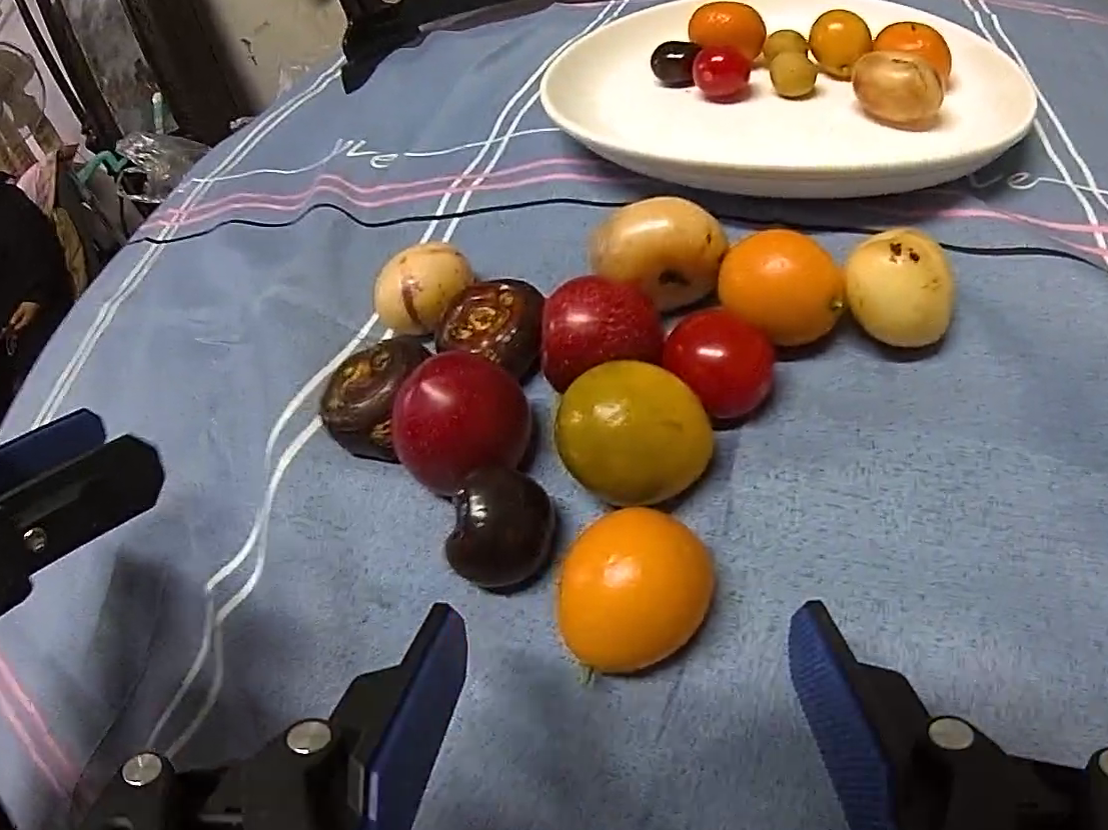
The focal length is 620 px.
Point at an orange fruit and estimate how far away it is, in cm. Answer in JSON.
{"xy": [637, 582], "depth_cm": 12.8}
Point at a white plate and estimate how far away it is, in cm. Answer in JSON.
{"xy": [759, 144], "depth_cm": 25.6}
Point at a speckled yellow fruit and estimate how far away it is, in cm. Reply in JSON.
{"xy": [898, 275], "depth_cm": 16.2}
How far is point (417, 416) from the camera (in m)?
0.165
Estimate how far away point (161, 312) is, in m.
0.306
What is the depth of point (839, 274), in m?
0.177
